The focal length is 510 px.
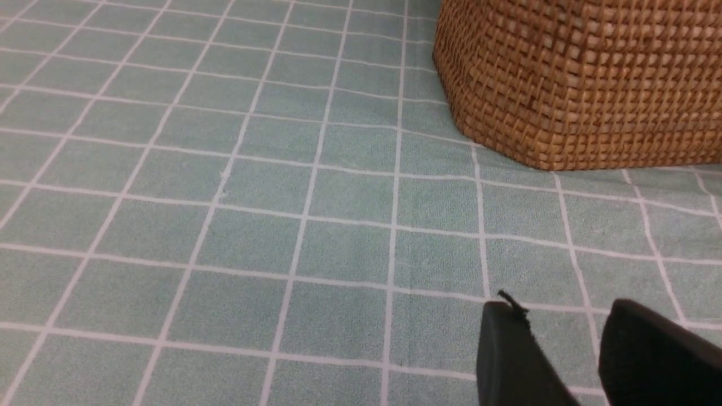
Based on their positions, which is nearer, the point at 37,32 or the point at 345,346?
the point at 345,346

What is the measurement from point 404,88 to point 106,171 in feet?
0.657

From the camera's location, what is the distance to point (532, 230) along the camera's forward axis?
281mm

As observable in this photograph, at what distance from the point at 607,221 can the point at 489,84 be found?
0.340 ft

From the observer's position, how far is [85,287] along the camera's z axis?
0.230 metres

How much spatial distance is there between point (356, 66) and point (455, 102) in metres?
0.085

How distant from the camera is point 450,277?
254 millimetres

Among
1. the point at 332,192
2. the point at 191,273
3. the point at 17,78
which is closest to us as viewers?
the point at 191,273

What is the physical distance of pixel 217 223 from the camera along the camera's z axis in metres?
0.263

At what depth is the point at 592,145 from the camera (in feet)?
1.001

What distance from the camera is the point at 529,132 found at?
0.990 ft

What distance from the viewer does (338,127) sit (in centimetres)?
32.7

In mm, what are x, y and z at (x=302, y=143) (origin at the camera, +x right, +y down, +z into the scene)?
(-38, -40, 312)

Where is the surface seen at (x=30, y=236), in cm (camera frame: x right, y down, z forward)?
(-16.0, 1.3, 24.5)

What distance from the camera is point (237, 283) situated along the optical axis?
23.9 centimetres

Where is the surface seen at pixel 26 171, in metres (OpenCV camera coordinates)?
(-0.181, -0.020, 0.274)

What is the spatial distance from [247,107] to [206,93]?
1.21 inches

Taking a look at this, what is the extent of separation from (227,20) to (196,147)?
152mm

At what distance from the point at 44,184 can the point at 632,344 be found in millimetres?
279

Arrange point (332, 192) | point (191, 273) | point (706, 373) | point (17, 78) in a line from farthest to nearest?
point (17, 78)
point (332, 192)
point (191, 273)
point (706, 373)

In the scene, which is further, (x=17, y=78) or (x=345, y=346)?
(x=17, y=78)

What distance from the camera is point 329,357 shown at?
8.61 inches

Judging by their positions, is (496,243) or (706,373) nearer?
(706,373)
